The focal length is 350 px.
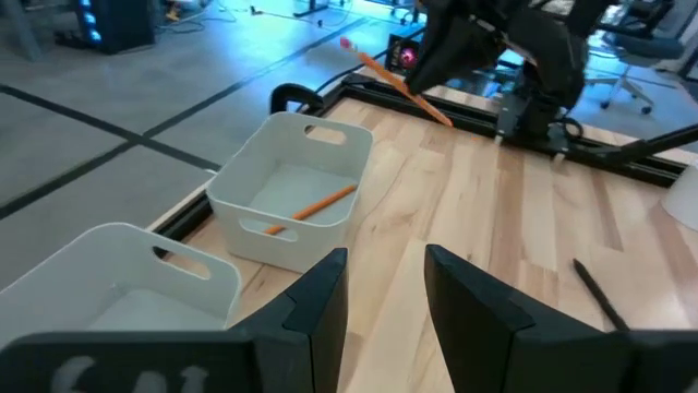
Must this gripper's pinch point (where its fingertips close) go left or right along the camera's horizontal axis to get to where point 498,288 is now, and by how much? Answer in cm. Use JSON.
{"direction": "right", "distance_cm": 2.1}

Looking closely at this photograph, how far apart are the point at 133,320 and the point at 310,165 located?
0.942 feet

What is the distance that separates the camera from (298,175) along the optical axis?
496 millimetres

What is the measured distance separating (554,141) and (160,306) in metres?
0.643

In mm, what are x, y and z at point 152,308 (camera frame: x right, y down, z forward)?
(-182, 98, 318)

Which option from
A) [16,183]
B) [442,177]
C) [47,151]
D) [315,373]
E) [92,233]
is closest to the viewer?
[315,373]

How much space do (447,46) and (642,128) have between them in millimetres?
3530

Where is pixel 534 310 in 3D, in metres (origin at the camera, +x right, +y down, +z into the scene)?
(0.034, 0.020, 0.065)

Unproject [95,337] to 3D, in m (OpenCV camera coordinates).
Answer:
(-0.026, 0.014, 0.036)

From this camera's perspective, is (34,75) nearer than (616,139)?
No

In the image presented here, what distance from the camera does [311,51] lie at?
330.8 cm

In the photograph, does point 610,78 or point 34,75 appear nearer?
point 34,75

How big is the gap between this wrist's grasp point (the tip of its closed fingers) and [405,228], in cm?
33.8

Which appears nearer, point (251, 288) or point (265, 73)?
point (251, 288)

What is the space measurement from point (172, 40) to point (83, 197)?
2.142 metres

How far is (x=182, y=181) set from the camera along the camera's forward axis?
171.4 centimetres

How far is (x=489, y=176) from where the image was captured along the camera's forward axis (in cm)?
55.5

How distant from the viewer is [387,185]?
0.508 meters

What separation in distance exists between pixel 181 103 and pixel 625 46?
342.6 cm

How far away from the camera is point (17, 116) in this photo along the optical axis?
1.976 m

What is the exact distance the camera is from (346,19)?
4336 millimetres

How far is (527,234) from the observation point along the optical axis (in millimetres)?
462

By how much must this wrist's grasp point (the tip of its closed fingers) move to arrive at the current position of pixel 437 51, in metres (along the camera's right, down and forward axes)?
(0.067, -0.152, 0.207)

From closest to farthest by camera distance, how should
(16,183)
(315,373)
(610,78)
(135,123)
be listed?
(315,373), (16,183), (135,123), (610,78)

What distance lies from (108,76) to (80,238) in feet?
9.274

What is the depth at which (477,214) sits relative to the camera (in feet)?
1.574

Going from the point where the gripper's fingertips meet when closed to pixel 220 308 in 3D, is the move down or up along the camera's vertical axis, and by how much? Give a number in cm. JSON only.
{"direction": "down", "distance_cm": 7.5}
